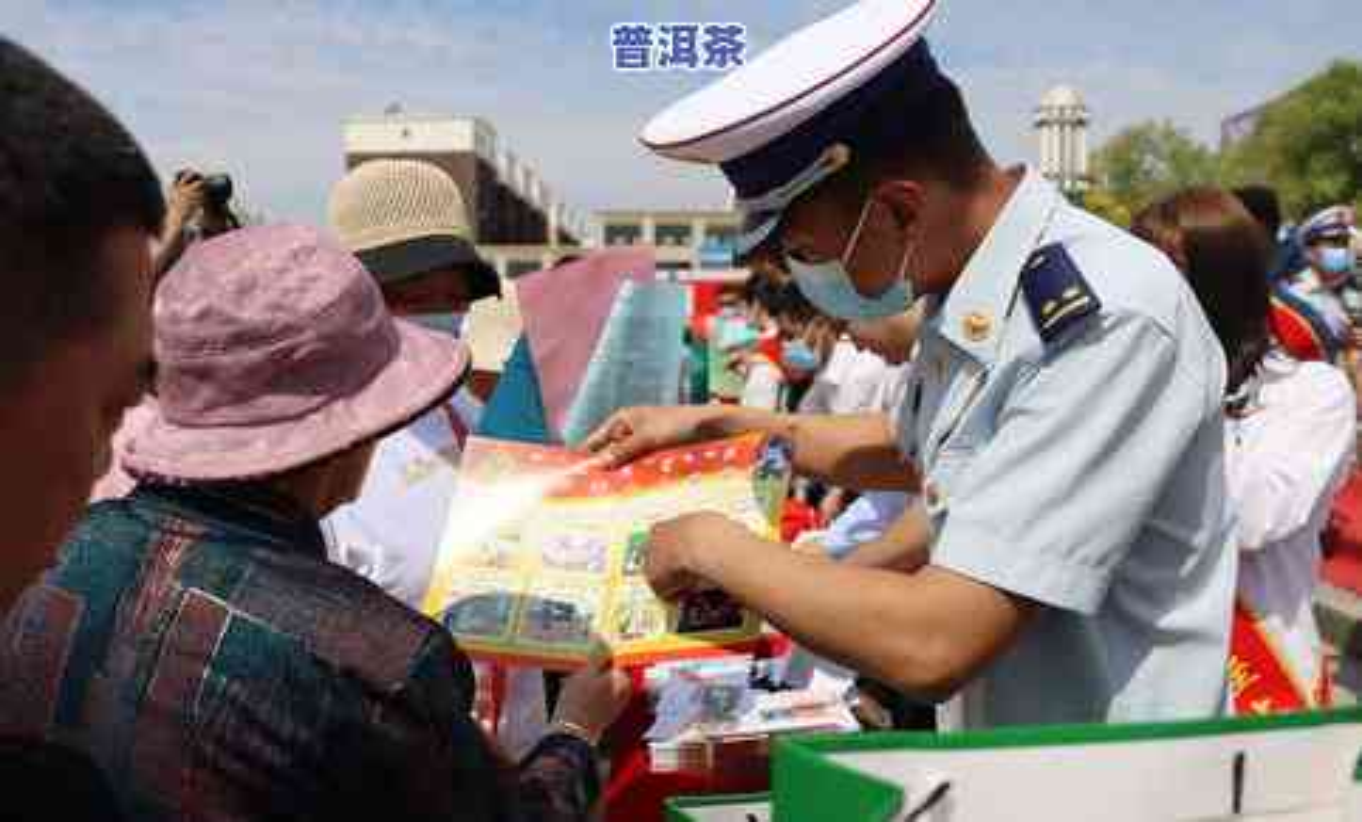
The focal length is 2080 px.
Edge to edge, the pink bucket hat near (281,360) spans 0.31 m.
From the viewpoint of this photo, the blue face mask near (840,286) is 2.23 m away.
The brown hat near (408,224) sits 3.16 m from the camera.
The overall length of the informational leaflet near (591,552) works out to 0.39 m.
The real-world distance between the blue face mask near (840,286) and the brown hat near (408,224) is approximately 1.11 m.
